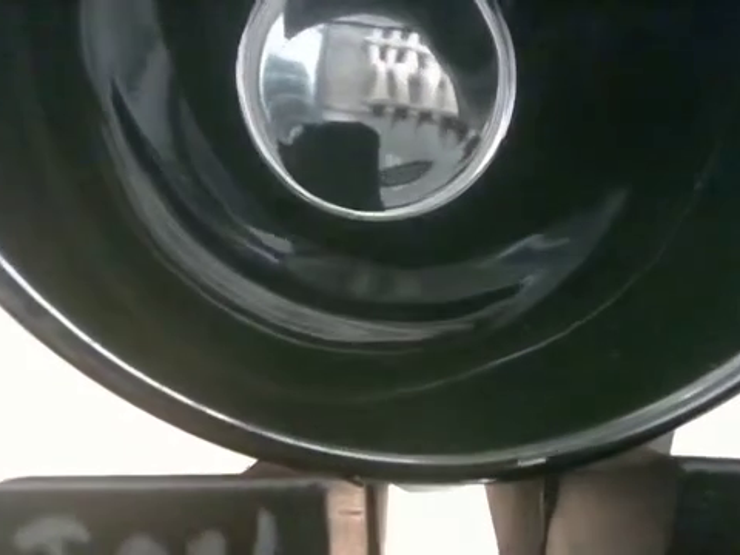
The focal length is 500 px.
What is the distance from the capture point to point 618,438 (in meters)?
0.064

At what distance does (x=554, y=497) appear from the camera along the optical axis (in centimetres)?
6.3

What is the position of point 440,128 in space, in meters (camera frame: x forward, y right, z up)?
(0.159, 0.022, 0.047)

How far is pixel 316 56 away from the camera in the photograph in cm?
15.8

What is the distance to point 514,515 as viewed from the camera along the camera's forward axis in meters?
0.076

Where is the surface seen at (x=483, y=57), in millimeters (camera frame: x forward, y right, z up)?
(156, 35, 69)

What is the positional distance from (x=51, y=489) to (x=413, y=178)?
0.139 meters

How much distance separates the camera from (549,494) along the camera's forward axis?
64 mm

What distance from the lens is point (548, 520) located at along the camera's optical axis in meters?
0.065

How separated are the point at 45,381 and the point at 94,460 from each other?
5.3 cm

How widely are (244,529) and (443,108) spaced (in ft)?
0.481

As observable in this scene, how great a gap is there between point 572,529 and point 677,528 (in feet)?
0.065

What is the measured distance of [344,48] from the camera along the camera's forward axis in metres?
0.159

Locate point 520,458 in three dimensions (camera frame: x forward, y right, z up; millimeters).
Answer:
(64, 19, -23)

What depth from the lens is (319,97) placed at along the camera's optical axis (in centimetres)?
15.9

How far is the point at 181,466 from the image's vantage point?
290 millimetres
